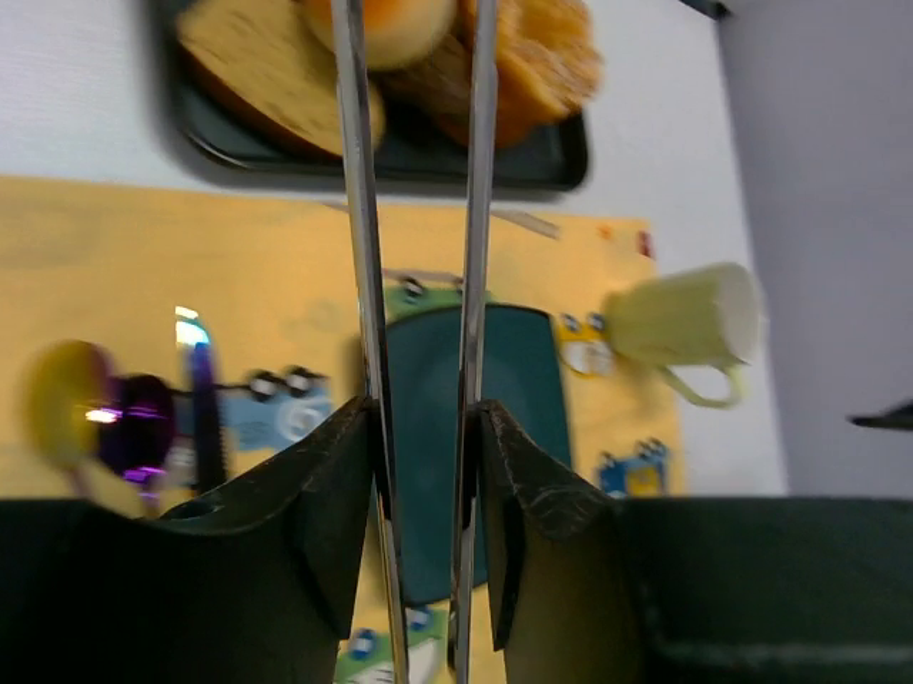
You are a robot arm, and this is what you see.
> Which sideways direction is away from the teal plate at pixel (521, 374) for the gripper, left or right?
left
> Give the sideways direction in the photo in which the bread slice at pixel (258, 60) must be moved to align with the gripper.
right
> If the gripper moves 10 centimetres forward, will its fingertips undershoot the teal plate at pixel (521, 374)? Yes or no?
yes
